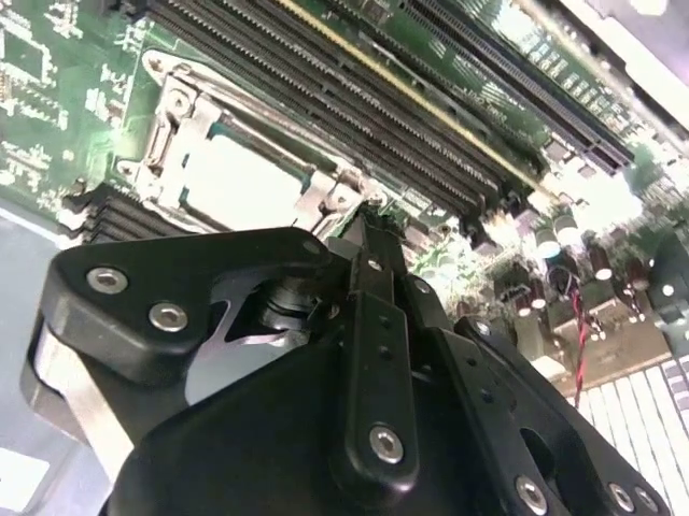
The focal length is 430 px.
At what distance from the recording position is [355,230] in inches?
6.05

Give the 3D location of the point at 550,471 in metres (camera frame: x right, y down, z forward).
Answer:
(0.042, 0.044, 0.086)

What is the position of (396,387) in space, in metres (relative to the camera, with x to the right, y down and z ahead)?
(0.009, 0.023, 0.074)

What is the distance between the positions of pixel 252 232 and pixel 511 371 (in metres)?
0.072

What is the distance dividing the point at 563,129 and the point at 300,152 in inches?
3.51

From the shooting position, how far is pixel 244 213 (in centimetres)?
18.1

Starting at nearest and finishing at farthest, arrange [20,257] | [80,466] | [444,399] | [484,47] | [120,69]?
1. [444,399]
2. [484,47]
3. [120,69]
4. [80,466]
5. [20,257]

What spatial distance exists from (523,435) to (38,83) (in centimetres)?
20.2

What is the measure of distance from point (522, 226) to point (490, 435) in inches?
3.81

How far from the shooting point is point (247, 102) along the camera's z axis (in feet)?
0.495

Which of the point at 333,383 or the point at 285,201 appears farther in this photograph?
the point at 285,201

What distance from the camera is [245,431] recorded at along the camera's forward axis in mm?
62

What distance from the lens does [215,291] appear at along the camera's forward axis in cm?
8.6

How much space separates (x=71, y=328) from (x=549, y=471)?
0.093m

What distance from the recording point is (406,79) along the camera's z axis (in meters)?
0.137

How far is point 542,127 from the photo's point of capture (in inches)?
5.58

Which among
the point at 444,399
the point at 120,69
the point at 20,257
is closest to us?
the point at 444,399

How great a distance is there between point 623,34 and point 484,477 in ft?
0.225

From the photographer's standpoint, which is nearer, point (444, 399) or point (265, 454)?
point (265, 454)

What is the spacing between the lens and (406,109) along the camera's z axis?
0.142m

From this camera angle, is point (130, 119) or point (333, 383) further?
point (130, 119)

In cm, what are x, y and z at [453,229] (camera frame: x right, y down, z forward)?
(4.6, -1.1, 17.9)

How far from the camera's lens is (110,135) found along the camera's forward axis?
0.573 feet
